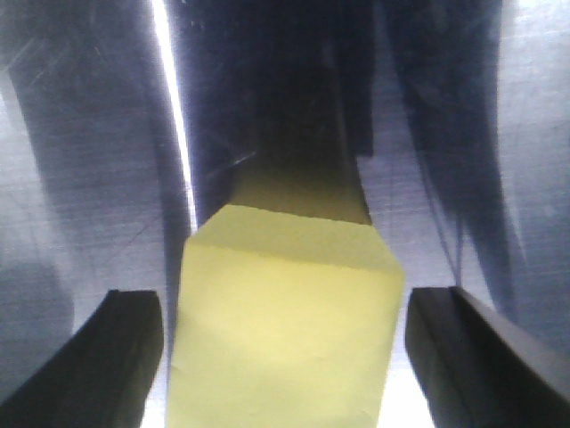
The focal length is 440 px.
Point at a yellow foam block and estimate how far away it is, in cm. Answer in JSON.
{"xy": [289, 299], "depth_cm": 11.6}
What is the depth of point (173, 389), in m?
0.122
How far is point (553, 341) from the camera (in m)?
0.173
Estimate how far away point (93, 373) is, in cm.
8.2
